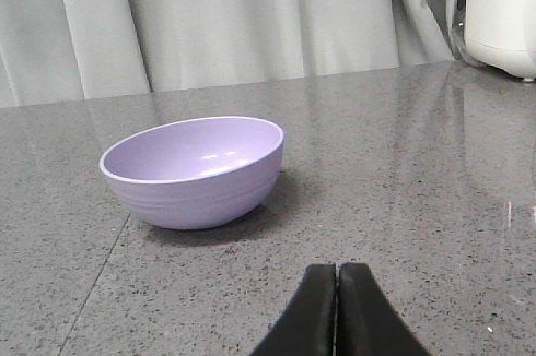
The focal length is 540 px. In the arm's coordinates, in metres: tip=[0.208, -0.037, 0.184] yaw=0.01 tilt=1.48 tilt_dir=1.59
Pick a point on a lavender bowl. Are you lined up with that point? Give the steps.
Lavender bowl: pixel (153, 168)
Where the gripper would land if lowered straight down: below the image
Error right in the image ≈ -0.151 m
Error up in the image ≈ 0.306 m
Image right, in the arm's axes = (cos(yaw), sin(yaw)) = (cos(0.01), sin(0.01)) = (1.000, 0.010)
Image up, in the arm's axes = (-sin(yaw), cos(yaw)) = (-0.010, 1.000)
Move = error right × image right + error up × image up = -0.151 × (1.000, 0.010) + 0.306 × (-0.010, 1.000) = (-0.154, 0.304) m
Goal = tip + move = (0.208, -0.037) + (-0.154, 0.304) = (0.054, 0.267) m
Length of the move = √((-0.154)² + 0.304²) = 0.341 m
Lined up (within 0.02 m)? 0.341 ≥ 0.02, so no
